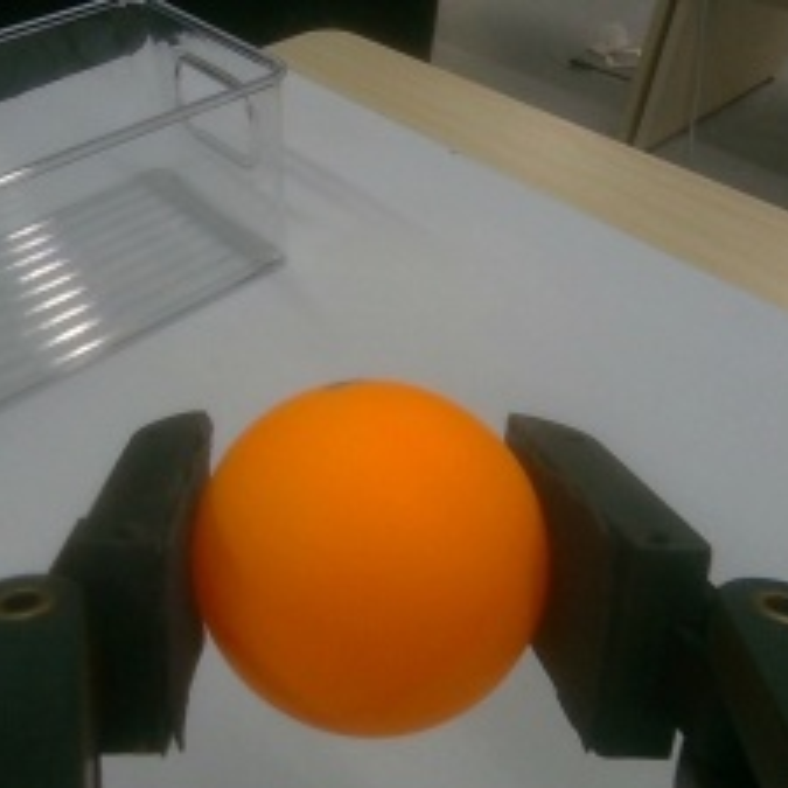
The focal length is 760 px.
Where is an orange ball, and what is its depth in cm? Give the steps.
Location: (372, 558)
Edges: (369, 383), (369, 733)
Size in the image = 733 - 383 = 350 px
True size ≈ 3.3 cm
Distance from the camera = focal length * true size / size in the image = 760 * 3.3 / 350 = 7.2 cm
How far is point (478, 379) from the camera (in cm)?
24.8
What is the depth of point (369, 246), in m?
0.297
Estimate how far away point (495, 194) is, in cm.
32.0
